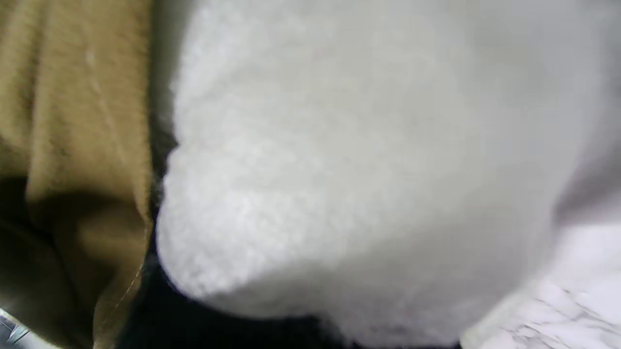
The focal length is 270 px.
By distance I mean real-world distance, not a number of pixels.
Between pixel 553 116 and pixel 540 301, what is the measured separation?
0.383 feet

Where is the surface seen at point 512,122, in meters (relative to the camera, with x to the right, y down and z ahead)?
(0.060, -0.018, 0.076)

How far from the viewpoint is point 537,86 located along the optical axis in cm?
7.2

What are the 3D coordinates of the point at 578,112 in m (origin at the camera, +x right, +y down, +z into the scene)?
(0.077, -0.021, 0.073)

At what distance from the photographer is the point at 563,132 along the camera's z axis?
0.077 m

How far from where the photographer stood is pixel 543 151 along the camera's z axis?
3.11 inches

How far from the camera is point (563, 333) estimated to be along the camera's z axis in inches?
5.57

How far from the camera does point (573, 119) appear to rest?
0.245 feet

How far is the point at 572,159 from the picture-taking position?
80 millimetres

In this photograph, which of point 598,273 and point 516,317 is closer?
point 598,273

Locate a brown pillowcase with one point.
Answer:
(73, 121)

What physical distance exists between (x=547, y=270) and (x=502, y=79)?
10.9 centimetres

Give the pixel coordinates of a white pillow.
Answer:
(339, 160)

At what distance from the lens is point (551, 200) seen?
0.087 meters

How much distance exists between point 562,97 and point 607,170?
29mm

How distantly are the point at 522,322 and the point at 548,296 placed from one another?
1.20 inches

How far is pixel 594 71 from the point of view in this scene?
0.068m
